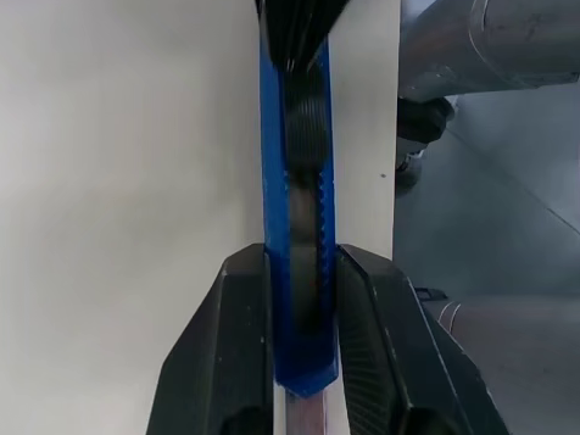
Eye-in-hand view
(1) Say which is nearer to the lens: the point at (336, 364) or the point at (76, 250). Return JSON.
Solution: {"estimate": "point at (336, 364)"}
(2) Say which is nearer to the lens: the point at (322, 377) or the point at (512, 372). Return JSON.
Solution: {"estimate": "point at (322, 377)"}
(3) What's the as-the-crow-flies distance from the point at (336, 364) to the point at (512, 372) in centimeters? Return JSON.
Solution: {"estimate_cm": 24.6}
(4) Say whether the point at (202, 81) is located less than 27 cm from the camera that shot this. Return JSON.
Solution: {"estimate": true}
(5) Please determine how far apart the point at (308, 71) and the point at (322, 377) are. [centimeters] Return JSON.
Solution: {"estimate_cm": 5.9}
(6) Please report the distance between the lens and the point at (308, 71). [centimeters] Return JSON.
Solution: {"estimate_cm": 9.5}
